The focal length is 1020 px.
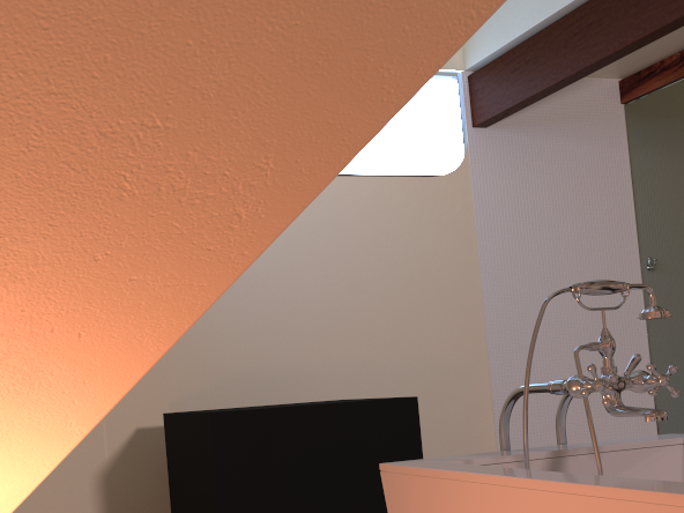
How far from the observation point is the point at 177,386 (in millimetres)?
4870

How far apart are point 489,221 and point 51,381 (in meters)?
4.54

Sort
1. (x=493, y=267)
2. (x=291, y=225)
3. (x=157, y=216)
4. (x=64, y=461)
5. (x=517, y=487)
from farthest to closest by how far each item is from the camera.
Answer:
(x=493, y=267) → (x=291, y=225) → (x=64, y=461) → (x=517, y=487) → (x=157, y=216)

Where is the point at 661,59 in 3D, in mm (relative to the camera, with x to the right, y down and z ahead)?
(1783, -1091, 5894)

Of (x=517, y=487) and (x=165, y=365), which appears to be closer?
(x=517, y=487)

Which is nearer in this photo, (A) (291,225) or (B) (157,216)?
(B) (157,216)

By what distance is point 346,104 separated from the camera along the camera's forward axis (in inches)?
41.2

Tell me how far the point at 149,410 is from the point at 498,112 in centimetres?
239

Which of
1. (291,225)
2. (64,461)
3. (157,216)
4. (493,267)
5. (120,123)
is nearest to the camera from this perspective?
(120,123)

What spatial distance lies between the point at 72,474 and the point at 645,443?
120 inches

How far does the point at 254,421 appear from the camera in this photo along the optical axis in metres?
3.84

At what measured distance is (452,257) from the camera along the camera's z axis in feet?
18.2

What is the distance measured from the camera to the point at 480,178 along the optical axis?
5.71 metres

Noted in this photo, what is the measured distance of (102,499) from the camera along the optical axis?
183 inches

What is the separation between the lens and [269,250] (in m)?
5.17

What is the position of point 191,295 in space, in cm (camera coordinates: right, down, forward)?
(-18, 5, 124)

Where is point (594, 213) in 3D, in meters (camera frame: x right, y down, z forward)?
(1.45, -0.24, 5.96)

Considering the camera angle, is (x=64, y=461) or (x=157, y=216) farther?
(x=64, y=461)

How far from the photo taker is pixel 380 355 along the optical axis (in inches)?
209

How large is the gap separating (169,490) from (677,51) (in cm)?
362

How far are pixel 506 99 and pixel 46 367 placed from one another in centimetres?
442

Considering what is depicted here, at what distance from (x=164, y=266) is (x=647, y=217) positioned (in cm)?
518

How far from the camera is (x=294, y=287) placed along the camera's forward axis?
5183 mm
